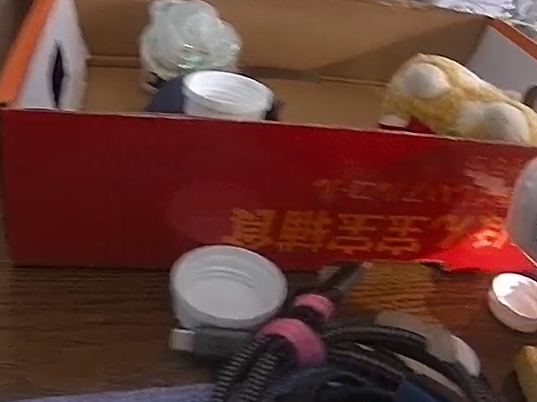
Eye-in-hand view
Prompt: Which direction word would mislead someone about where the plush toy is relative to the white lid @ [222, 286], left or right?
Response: Left.

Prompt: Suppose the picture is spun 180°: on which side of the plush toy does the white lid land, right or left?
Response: Right.

